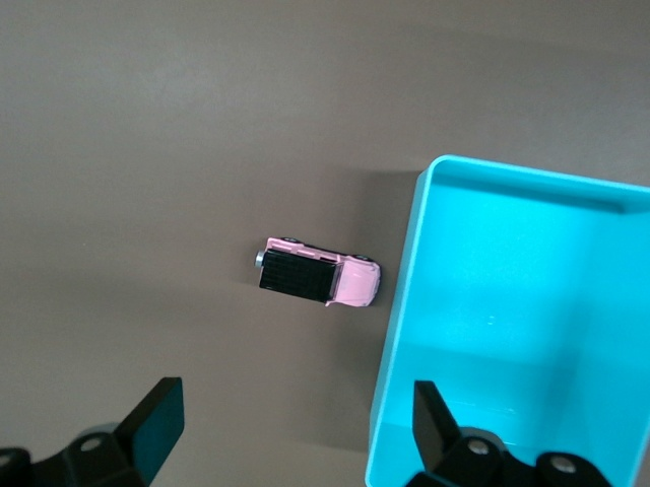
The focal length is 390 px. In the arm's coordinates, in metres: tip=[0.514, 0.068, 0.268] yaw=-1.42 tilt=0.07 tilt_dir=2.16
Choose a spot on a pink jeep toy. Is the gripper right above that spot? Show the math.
Pink jeep toy: at (317, 274)
Going straight down, the gripper lands at: (328, 272)
Offset right in the image ≈ -0.011 m
Offset up in the image ≈ -0.002 m
Image right, in the arm's axes = (cos(yaw), sin(yaw)) = (cos(-1.42), sin(-1.42)) = (0.150, -0.989)
Image up, in the arm's axes = (-sin(yaw), cos(yaw)) = (0.989, 0.150)
Move = offset right · image right + offset up · image up = -0.011 · (0.150, -0.989) + (-0.002) · (0.989, 0.150) = (-0.004, 0.011) m
Target = tip + move = (0.514, 0.068) + (-0.004, 0.011) = (0.510, 0.079) m
Distance to move = √((-0.004)² + 0.011²) = 0.012 m
Lined up (within 0.02 m)? 0.012 < 0.02, so yes
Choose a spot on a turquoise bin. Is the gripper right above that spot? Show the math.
Turquoise bin: at (528, 294)
Going straight down, the gripper lands at: (328, 272)
Offset right in the image ≈ 0.215 m
Offset up in the image ≈ -0.035 m
Image right, in the arm's axes = (cos(yaw), sin(yaw)) = (cos(-1.42), sin(-1.42)) = (0.150, -0.989)
Image up, in the arm's axes = (-sin(yaw), cos(yaw)) = (0.989, 0.150)
Move = offset right · image right + offset up · image up = 0.215 · (0.150, -0.989) + (-0.035) · (0.989, 0.150) = (-0.002, -0.218) m
Target = tip + move = (0.514, 0.068) + (-0.002, -0.218) = (0.512, -0.150) m
Distance to move = √((-0.002)² + (-0.218)²) = 0.218 m
Lined up (within 0.02 m)? 0.218 ≥ 0.02, so no
